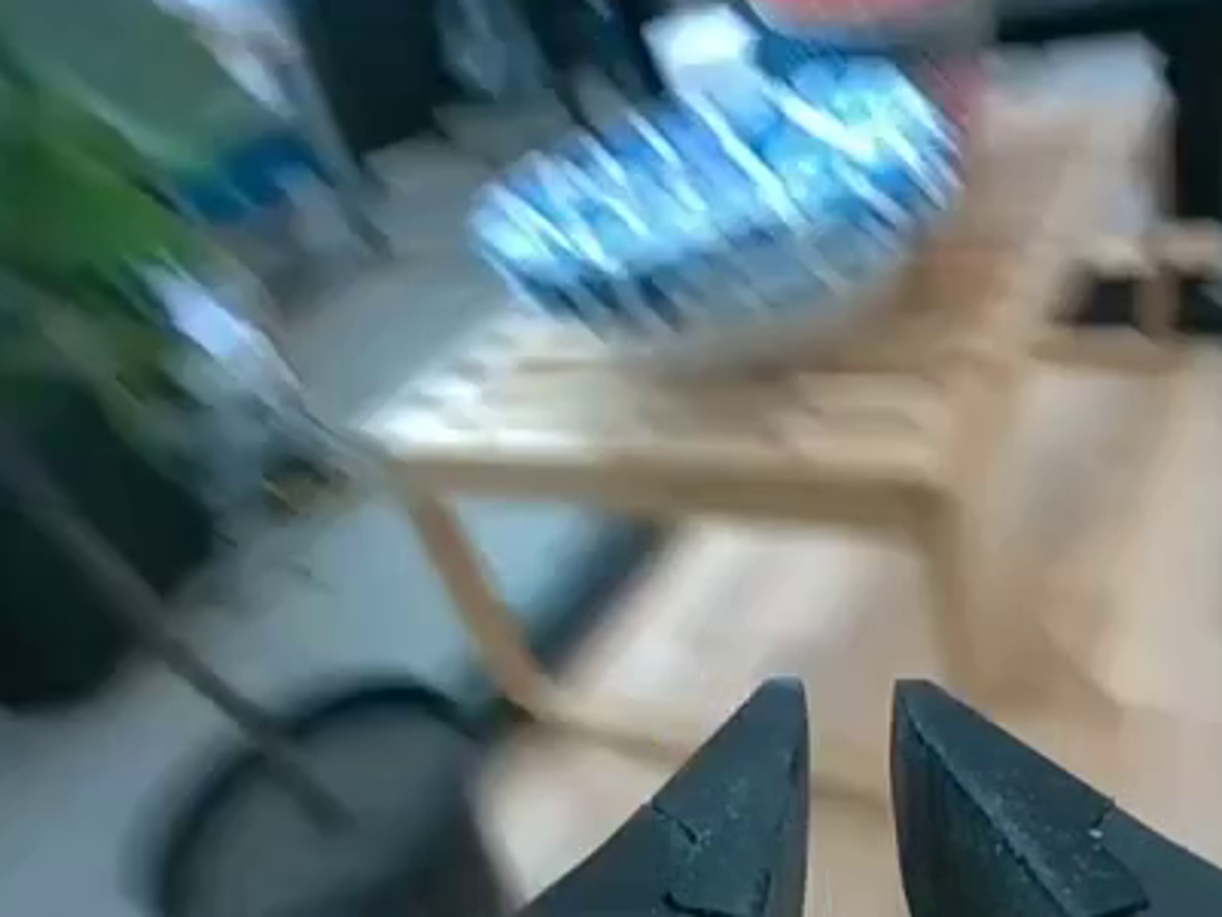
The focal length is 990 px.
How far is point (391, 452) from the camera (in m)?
0.405
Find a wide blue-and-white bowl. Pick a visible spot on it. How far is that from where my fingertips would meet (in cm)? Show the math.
Where the fingertips would meet: pixel (850, 721), depth ≈ 11.0 cm
Wide blue-and-white bowl: pixel (699, 233), depth ≈ 32.2 cm
Forward = object depth - fingertip depth = 32.2 - 11.0 = 21.2 cm
Right of the fingertips ≈ -2.9 cm
Down from the fingertips ≈ -12.2 cm
Total distance = sqrt(forward^2 + right^2 + down^2) = sqrt(21.2^2 + (-2.9)^2 + (-12.2)^2) = 24.6 cm
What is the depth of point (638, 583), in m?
0.583
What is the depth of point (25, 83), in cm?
17.8
